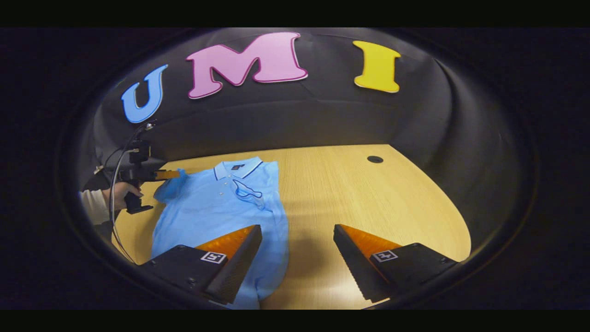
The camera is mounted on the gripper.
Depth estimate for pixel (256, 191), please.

13.7 in

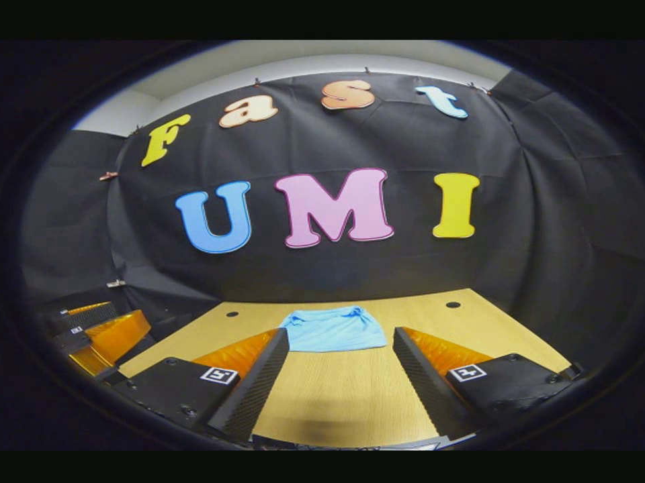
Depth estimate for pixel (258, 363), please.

3.4 in

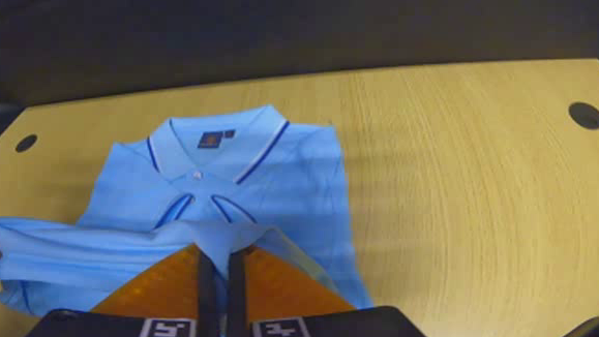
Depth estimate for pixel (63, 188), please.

14.4 in

